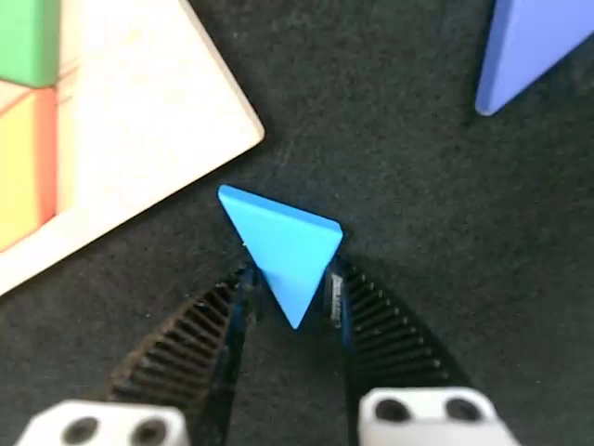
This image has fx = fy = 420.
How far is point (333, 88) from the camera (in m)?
0.105
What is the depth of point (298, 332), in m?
0.139
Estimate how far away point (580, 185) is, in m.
0.119
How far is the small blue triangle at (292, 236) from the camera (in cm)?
12.1
